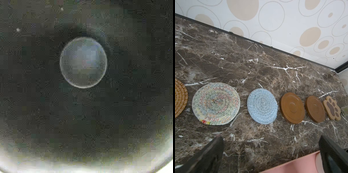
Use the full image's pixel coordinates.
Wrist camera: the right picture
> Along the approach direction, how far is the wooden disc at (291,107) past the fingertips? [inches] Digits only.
8.8
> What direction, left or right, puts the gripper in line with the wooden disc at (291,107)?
right
